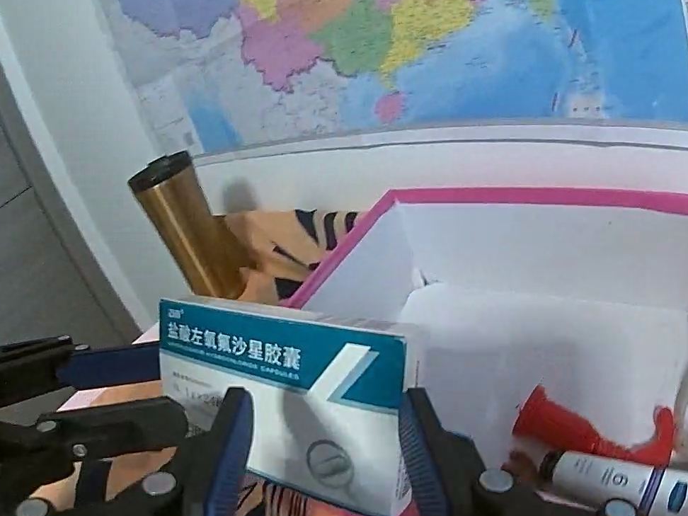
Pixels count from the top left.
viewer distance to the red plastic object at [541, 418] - 23.2 centimetres
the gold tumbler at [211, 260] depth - 52.7 centimetres
